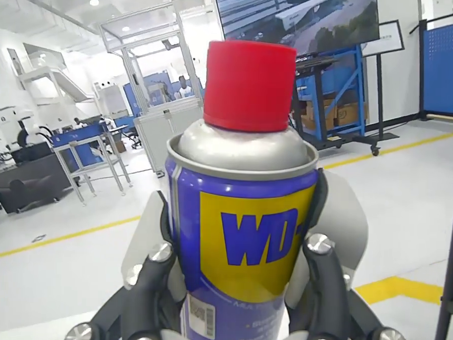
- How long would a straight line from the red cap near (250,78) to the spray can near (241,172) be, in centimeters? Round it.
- Roughly 3 centimeters.
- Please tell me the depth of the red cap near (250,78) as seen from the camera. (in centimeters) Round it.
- Approximately 7 centimeters.
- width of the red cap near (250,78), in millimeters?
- Close to 29 millimeters.
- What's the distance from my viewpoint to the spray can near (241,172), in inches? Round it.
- It's about 3 inches away.
